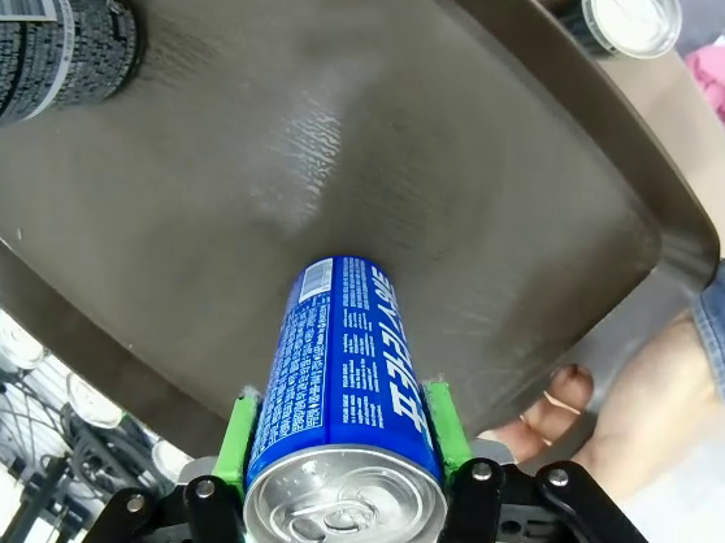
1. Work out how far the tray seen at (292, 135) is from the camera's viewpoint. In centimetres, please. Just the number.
20.6
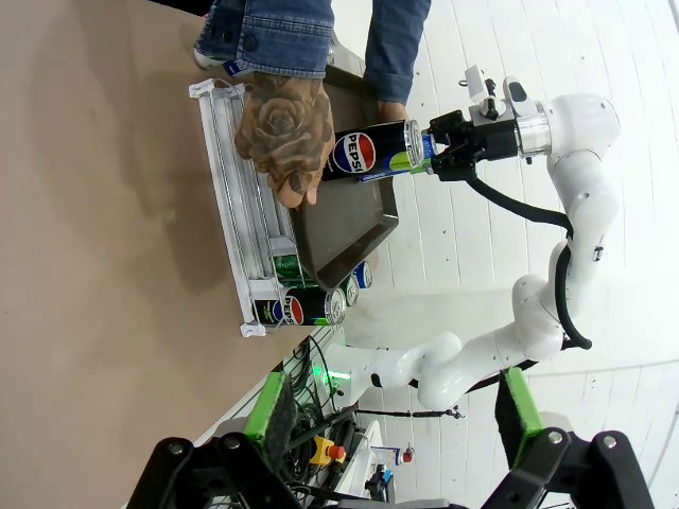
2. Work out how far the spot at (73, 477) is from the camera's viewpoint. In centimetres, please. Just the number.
28.0
